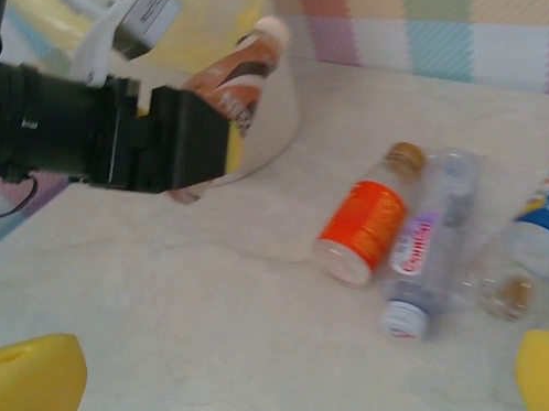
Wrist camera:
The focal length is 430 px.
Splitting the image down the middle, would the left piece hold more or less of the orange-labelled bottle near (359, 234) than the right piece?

less

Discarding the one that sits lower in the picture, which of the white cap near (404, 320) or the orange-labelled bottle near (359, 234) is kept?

the orange-labelled bottle

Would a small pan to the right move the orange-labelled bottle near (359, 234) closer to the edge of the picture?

no

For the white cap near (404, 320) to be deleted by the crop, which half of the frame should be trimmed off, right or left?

right

